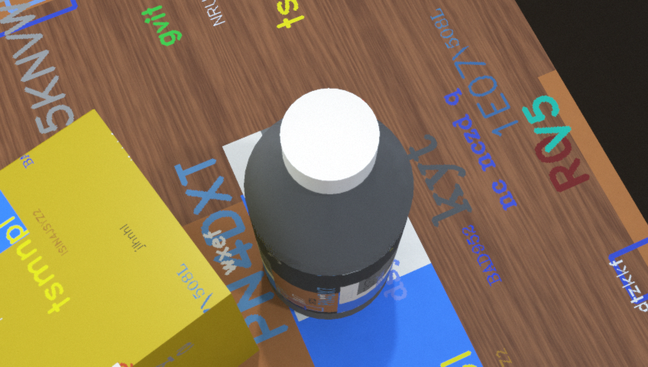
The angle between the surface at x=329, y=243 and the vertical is 30 deg.
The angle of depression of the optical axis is 71 deg.
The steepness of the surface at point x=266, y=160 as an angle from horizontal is 60 deg.
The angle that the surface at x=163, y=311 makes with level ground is 0 deg.
